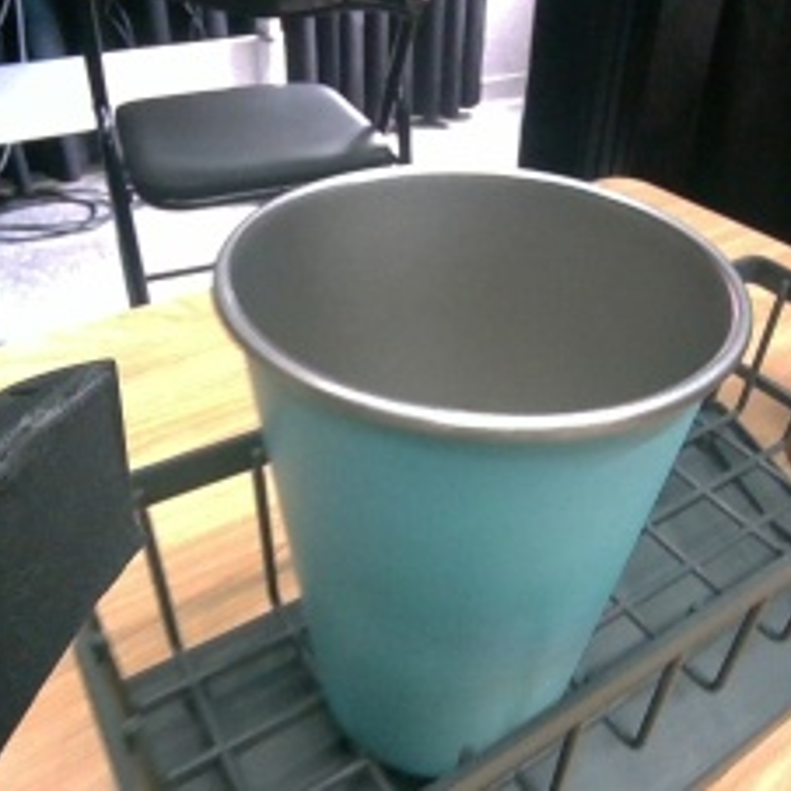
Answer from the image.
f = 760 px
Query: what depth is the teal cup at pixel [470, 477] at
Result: 4in
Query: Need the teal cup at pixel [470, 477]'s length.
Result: 4in
